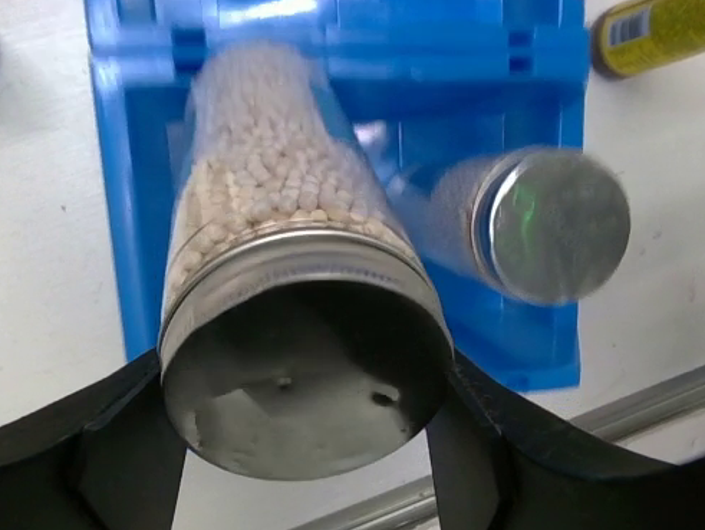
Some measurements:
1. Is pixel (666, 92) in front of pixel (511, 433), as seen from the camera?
no
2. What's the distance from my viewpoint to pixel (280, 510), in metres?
0.363
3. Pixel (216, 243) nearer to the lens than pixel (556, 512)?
no
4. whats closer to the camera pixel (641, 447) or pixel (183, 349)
pixel (183, 349)
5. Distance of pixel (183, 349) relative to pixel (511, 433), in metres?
0.057
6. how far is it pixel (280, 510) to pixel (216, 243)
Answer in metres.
0.302
